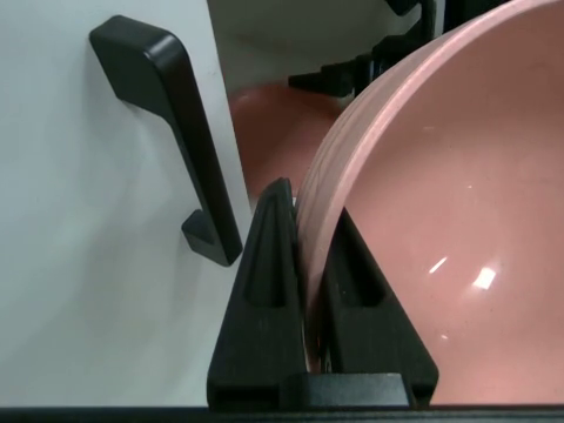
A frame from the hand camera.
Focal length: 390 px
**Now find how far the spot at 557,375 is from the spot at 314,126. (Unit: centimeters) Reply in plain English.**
Straight-line distance, the spot at 314,126 to the spot at 557,375: 34 cm.

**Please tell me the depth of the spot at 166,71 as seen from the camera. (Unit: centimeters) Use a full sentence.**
From the lens, the spot at 166,71 is about 9 cm away.

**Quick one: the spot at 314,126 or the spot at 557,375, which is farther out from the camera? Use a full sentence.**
From the camera's viewpoint, the farther of the spot at 557,375 and the spot at 314,126 is the spot at 314,126.

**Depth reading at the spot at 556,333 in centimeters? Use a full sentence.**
The image puts the spot at 556,333 at a depth of 16 cm.

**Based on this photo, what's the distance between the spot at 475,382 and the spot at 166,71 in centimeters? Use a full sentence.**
Measured point to point, the spot at 475,382 and the spot at 166,71 are 17 cm apart.

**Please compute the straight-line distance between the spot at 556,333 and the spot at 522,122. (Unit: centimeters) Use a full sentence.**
Measured in 3D, the distance from the spot at 556,333 to the spot at 522,122 is 9 cm.

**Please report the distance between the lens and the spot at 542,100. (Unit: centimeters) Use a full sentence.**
The spot at 542,100 lies at roughly 14 cm from the camera.

